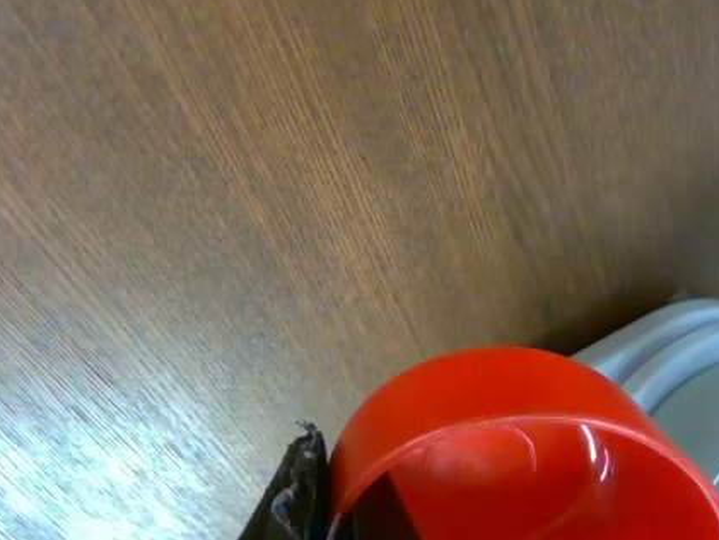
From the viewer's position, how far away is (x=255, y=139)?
19.9cm

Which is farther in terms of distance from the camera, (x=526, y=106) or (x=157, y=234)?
(x=526, y=106)

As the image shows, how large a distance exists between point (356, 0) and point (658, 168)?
0.555 feet

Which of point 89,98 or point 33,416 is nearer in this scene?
point 89,98

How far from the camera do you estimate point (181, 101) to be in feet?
0.611

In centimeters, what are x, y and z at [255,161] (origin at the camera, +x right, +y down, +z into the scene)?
(-3.8, -4.0, 20.2)

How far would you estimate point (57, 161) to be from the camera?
0.592ft

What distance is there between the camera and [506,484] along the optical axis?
0.097 m

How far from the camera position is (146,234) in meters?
0.199

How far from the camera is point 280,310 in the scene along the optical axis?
230 millimetres

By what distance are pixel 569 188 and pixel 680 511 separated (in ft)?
0.643

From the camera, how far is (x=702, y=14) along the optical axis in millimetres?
243

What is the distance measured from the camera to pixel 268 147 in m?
0.202

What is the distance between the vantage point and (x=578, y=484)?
0.308 ft

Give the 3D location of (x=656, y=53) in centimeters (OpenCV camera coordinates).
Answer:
(12.9, -9.4, 24.3)

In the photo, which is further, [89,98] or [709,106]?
[709,106]

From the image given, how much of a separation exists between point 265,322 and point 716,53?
0.235 m

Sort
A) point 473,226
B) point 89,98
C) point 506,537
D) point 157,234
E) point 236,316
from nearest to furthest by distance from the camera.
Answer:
point 506,537 → point 89,98 → point 157,234 → point 236,316 → point 473,226

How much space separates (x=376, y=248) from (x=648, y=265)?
0.156 metres

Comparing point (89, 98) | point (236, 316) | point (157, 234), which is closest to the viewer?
point (89, 98)

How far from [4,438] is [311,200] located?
5.99 inches

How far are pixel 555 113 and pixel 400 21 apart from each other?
0.267ft

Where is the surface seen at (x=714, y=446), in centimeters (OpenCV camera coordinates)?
(15.2, 7.6, 23.9)
